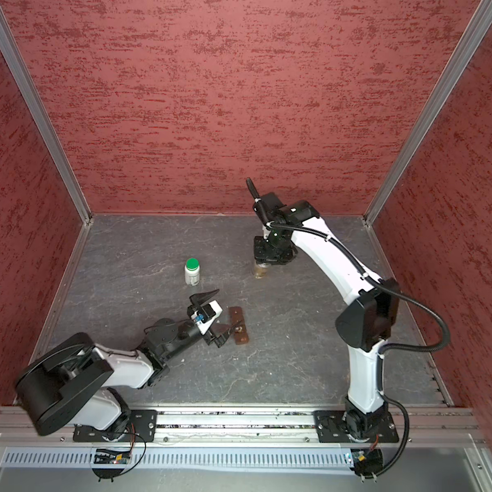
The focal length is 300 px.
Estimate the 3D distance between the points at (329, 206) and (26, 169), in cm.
109.9
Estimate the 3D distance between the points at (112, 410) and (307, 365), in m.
0.538
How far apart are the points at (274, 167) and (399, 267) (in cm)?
58.6
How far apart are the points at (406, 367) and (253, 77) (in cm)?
94.1
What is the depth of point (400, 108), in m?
0.918
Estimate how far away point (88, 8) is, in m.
0.723
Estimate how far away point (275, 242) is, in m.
0.715
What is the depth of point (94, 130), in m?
0.983
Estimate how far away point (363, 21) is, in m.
0.738
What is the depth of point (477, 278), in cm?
76.0
